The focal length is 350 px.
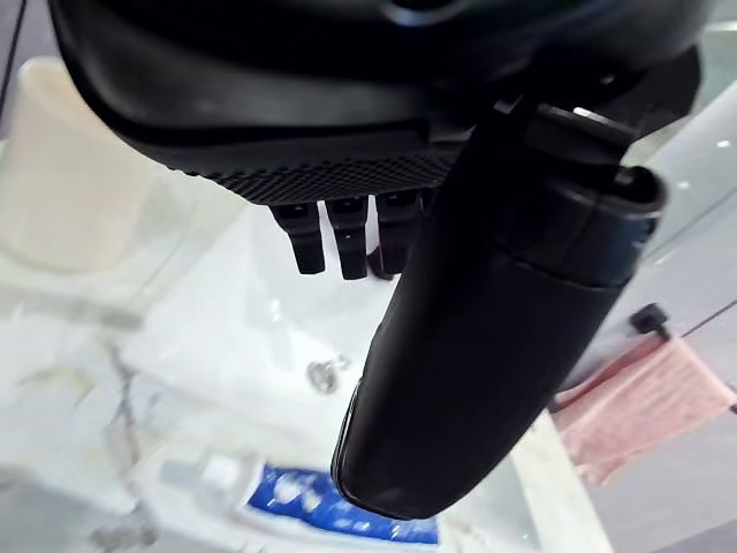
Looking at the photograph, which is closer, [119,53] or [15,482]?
[119,53]

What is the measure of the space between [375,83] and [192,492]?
0.892 ft

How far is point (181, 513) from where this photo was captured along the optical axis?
8.56 inches

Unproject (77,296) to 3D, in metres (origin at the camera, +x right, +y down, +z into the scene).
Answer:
(-0.232, 0.005, 0.262)

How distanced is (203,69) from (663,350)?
0.930 metres

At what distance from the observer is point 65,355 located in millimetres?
231

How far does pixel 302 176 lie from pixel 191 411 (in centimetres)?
25.3

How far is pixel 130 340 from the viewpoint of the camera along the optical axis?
0.881 feet

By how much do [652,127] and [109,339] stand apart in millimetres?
325

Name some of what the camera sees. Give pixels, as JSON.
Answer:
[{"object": "basin", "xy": [242, 347]}]

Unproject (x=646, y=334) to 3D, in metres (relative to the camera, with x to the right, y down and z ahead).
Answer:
(0.567, 0.097, 0.759)

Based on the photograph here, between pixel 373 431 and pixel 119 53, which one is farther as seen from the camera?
pixel 373 431

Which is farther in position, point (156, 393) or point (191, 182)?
point (191, 182)

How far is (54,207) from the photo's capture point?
223 mm

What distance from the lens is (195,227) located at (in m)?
0.406

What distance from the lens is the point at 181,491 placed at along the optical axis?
0.225 metres

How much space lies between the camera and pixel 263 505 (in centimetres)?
24.8

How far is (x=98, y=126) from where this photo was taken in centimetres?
20.9
